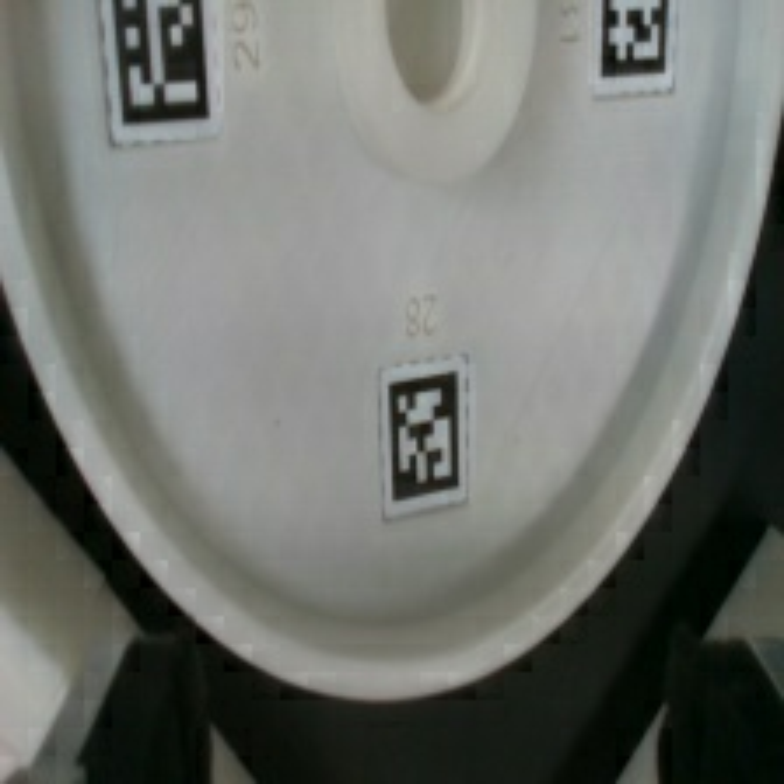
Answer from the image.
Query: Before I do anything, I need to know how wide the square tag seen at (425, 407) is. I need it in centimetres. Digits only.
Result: 2.4
